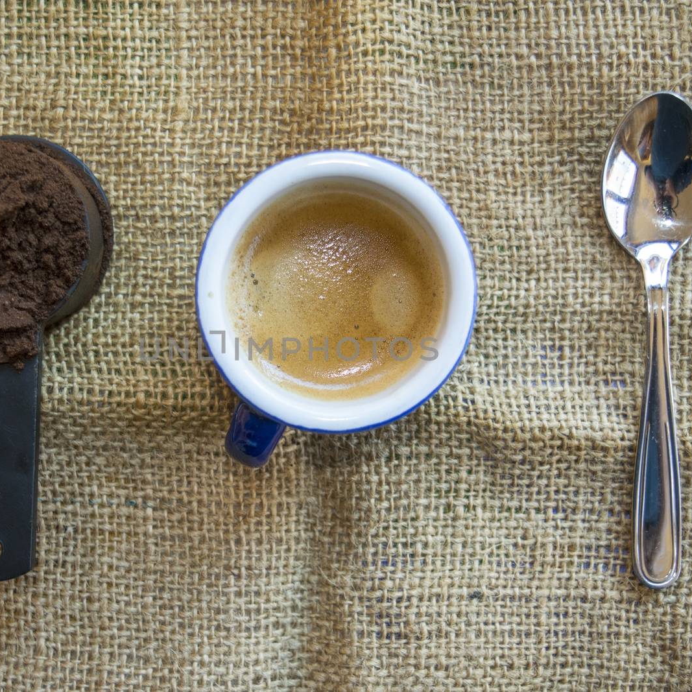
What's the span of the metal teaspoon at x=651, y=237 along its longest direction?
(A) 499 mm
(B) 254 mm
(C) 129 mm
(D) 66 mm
(C)
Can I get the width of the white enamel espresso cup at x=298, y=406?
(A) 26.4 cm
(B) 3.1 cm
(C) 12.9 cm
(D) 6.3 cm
(D)
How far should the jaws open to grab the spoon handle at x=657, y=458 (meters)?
0.010 m
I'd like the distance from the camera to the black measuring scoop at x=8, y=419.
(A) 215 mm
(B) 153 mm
(A)
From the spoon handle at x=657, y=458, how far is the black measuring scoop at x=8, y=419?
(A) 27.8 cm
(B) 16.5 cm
(B)
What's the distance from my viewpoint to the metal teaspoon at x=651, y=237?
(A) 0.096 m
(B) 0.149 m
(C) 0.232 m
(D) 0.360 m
(C)
